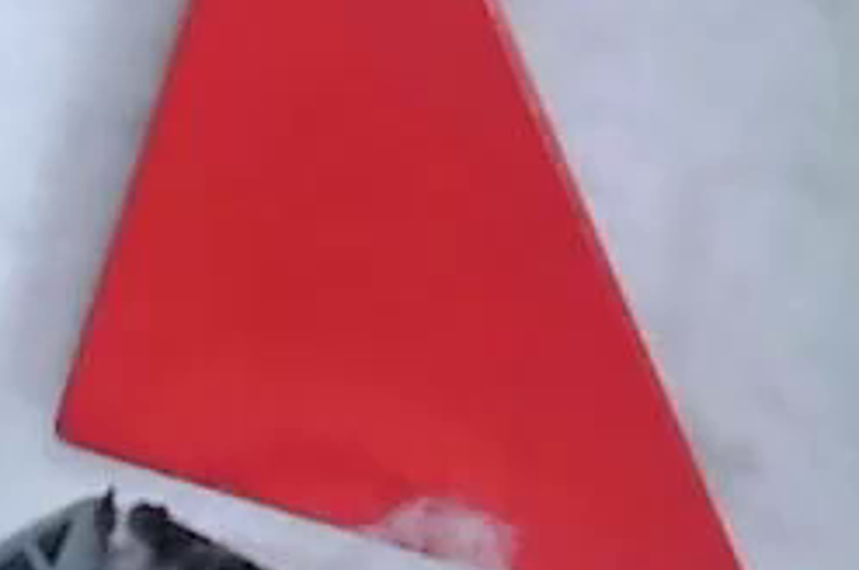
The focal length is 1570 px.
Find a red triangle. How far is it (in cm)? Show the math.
Position in the image: (366, 238)
Opposite edges: (80, 334), (550, 132)
Span in the image = √((550 - 80)² + (334 - 132)²) = 512 px
Real span ≈ 4.4 cm
Depth = focal length · real span / span in the image = 1570 · 4.4 / 512 = 13.5 cm
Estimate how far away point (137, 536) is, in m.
0.122
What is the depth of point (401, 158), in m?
0.131
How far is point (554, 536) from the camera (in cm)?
14.4
